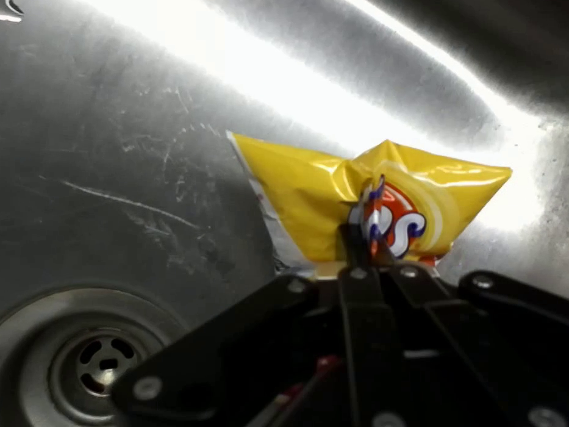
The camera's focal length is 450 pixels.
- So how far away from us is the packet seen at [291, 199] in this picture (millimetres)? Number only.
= 164
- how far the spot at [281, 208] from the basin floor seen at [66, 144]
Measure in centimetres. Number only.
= 10.9
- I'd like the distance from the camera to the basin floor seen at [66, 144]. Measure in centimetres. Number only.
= 20.2
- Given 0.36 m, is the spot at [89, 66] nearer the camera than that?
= yes
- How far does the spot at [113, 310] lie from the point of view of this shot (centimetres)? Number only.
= 21.0
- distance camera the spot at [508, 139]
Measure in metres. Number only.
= 0.236
